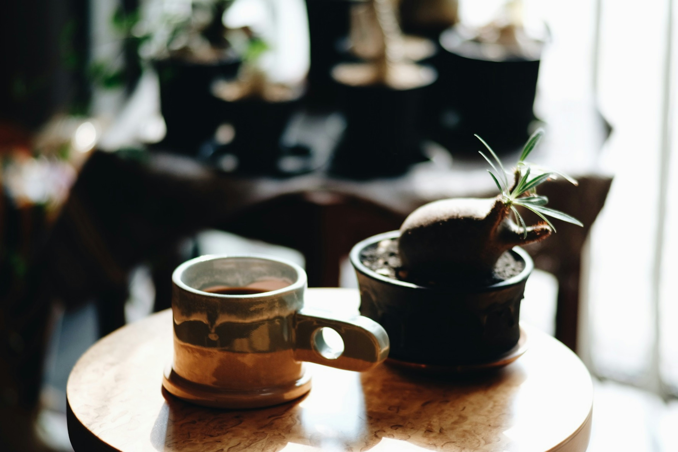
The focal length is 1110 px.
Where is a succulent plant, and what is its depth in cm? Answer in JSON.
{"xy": [479, 221], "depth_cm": 71.6}
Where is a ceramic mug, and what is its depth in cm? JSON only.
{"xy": [254, 333], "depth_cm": 69.4}
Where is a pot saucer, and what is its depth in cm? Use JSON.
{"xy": [468, 367], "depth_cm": 72.5}
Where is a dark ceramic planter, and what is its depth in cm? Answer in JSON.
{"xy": [443, 314], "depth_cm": 71.6}
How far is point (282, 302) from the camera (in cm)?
69.6
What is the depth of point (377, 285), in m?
0.732
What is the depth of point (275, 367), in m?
0.703
